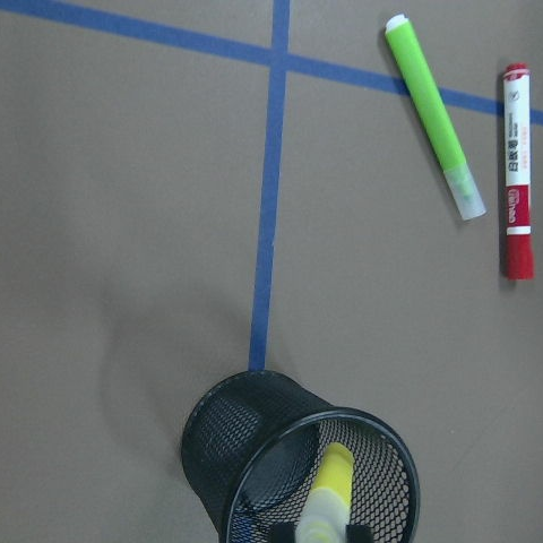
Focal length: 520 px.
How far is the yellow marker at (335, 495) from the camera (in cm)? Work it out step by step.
True size ~ 1.3 cm
Opposite edges: (311, 491), (351, 498)
Size in pixels = sqrt((351 - 311)**2 + (498 - 491)**2) = 41 px
Distance from the camera = focal length * true size / size in pixels = 520 * 1.3 / 41 = 16.5 cm
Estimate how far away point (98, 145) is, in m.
0.267
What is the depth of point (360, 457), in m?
0.270
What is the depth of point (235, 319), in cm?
29.6
